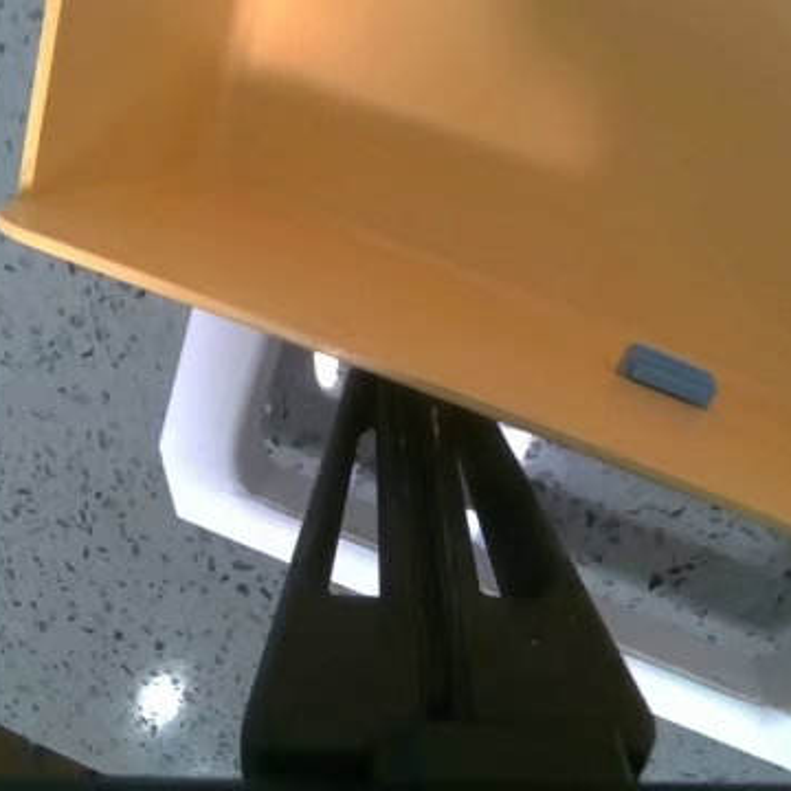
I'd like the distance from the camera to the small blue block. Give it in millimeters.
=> 123mm.
